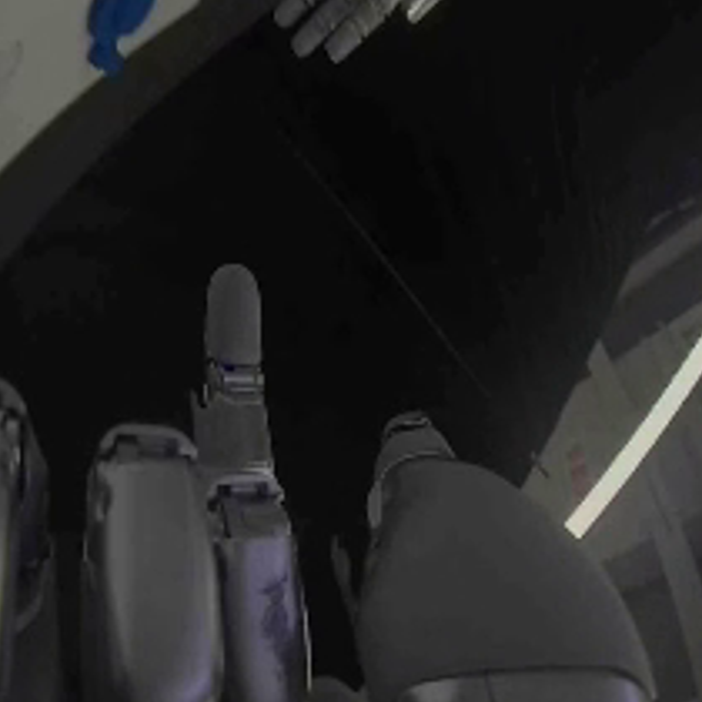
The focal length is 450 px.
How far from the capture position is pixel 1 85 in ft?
0.65

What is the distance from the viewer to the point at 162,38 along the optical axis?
1.281ft

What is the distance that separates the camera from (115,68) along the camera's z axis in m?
0.29

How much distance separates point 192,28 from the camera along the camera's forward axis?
1.443 feet
